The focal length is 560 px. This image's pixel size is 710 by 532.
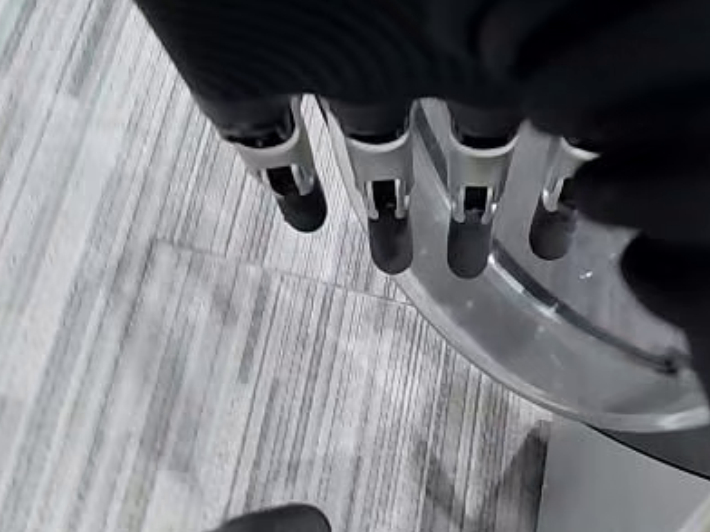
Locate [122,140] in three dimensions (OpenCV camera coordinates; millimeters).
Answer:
(-232, -122, 656)

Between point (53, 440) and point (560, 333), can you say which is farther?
point (53, 440)

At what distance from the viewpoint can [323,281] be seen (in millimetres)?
638

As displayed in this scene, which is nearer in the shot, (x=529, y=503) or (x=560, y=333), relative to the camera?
(x=560, y=333)

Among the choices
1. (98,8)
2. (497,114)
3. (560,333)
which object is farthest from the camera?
(98,8)

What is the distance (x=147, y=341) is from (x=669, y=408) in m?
0.484

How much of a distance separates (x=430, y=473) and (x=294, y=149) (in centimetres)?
50.8

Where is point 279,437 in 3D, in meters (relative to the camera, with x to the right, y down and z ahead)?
(-0.076, 0.174, 0.573)

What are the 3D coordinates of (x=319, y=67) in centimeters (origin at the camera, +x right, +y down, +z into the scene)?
(-0.4, -2.8, 9.1)

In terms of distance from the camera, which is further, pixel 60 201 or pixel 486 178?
pixel 60 201

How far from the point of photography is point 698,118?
0.175ft

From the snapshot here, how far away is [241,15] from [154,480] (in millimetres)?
545

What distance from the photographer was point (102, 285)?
599 mm

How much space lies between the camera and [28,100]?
653 mm

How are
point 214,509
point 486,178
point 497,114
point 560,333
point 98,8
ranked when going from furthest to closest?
point 98,8
point 214,509
point 560,333
point 486,178
point 497,114

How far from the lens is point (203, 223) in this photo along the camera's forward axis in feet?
2.096

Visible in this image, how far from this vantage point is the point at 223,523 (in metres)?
0.527

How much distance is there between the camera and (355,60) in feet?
0.283

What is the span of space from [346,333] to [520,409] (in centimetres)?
21.4

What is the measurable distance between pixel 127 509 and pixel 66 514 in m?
0.048

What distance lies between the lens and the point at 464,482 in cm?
58.1

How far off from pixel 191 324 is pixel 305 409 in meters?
0.141

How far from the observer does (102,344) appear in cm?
57.9
